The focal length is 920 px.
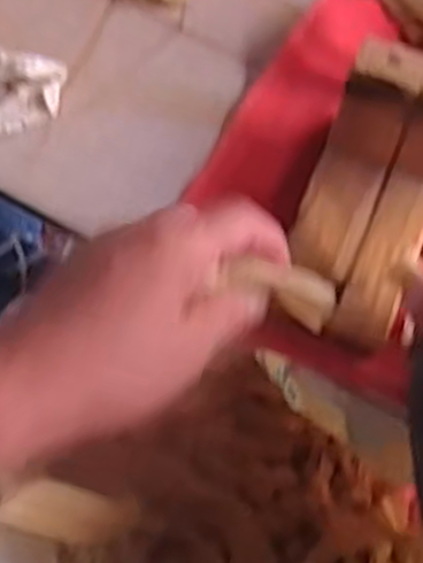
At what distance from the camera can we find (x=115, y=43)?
478mm

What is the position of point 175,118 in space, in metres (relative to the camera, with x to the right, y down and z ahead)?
(-0.018, -0.083, 0.465)

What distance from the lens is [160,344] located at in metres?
0.33

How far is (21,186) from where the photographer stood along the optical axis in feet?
1.48

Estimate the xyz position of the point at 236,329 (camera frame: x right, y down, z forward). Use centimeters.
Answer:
(1.0, 1.9, 37.1)

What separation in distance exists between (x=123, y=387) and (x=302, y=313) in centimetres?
10.6

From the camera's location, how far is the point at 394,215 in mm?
426

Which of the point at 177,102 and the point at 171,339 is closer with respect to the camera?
the point at 171,339

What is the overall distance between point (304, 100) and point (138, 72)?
8.7cm

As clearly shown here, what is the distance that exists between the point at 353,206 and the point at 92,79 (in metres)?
0.15

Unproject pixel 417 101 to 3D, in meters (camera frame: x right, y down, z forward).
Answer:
(0.087, -0.076, 0.384)

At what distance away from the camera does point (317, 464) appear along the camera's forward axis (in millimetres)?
674

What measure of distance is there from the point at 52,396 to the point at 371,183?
19.5 centimetres

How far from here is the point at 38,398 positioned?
30.9 cm

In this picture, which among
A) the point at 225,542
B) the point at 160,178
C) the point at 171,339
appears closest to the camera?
the point at 171,339

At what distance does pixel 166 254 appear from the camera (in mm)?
345

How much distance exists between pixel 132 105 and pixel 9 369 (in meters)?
0.20

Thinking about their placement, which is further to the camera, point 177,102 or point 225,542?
point 225,542

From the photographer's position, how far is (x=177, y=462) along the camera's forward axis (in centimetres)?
66.0

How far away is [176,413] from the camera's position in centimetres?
34.3

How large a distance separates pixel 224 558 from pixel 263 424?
0.349 feet

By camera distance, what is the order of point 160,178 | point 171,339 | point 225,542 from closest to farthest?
1. point 171,339
2. point 160,178
3. point 225,542

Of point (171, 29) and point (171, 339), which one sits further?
point (171, 29)
